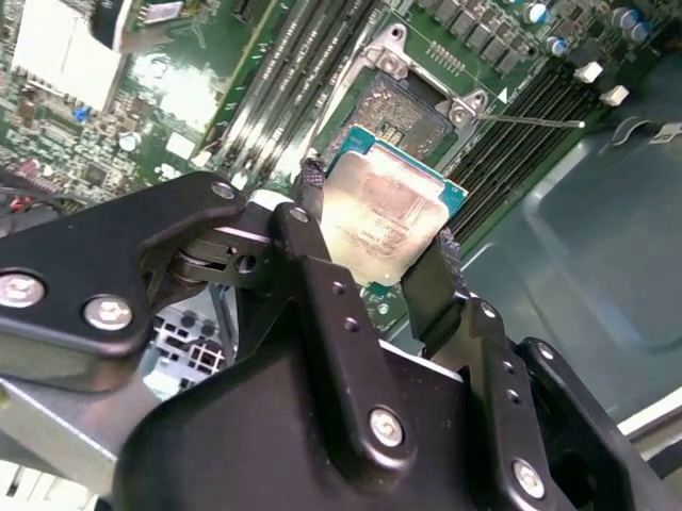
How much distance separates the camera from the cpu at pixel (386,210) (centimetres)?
Somewhere near 14.1 centimetres.
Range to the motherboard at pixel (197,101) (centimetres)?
Estimated at 22.8 centimetres.
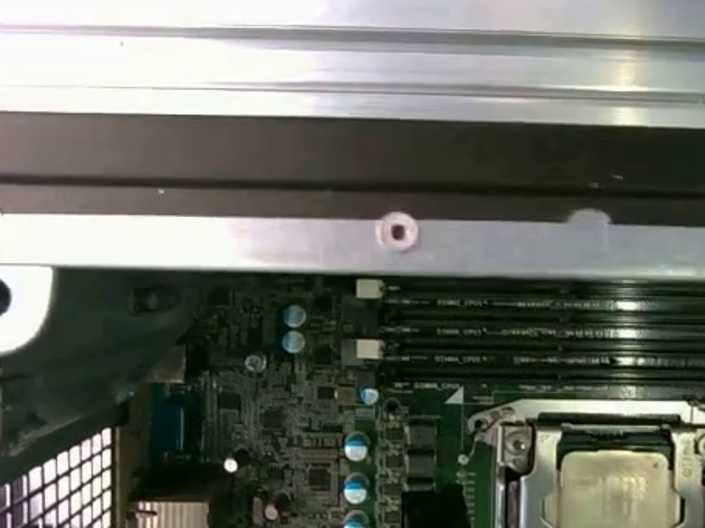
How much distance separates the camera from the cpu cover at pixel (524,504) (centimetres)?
Somewhere near 21.2 centimetres.
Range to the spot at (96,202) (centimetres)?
Estimated at 7.6 centimetres.
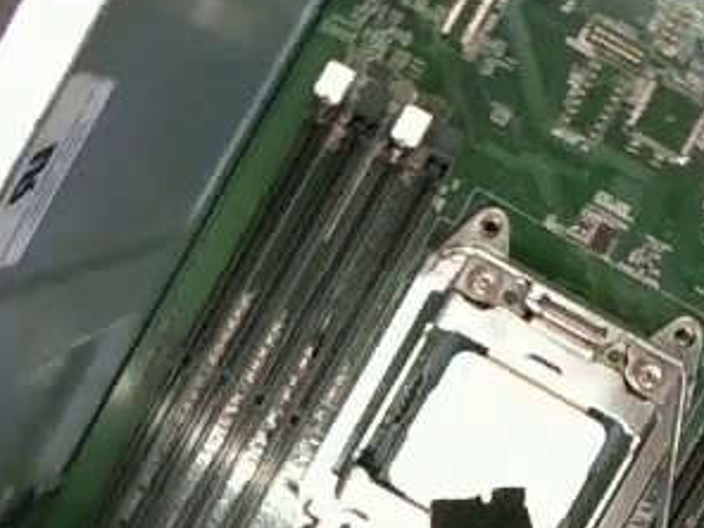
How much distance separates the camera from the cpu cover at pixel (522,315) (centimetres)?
Somewhere near 23.1 centimetres.
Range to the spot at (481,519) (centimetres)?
Estimated at 14.7 centimetres.
